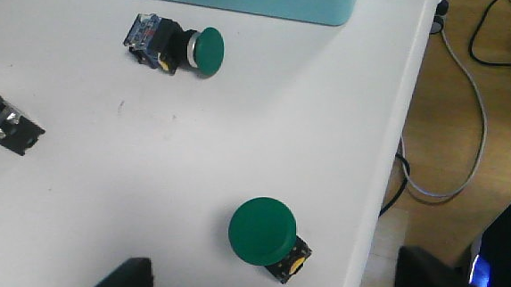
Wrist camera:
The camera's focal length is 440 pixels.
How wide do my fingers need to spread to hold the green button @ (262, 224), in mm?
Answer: around 37 mm
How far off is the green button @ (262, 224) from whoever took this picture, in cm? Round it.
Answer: around 24 cm
